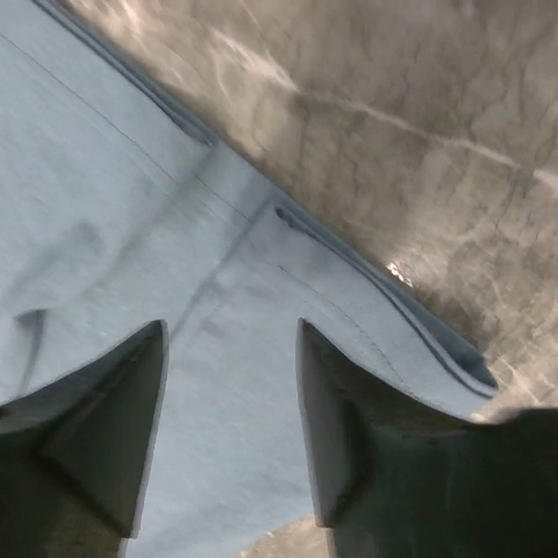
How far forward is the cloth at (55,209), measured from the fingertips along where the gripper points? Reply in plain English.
Counting only the direction the gripper points, the cloth at (55,209) is ahead of the jaw tips by 0.060 meters.

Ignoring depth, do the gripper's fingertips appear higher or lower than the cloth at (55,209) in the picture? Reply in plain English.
The gripper's fingertips are lower in the picture.

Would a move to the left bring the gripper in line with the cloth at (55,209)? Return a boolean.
True

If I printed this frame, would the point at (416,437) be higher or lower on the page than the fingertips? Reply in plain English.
In the frame, the point at (416,437) appears lower than the fingertips.

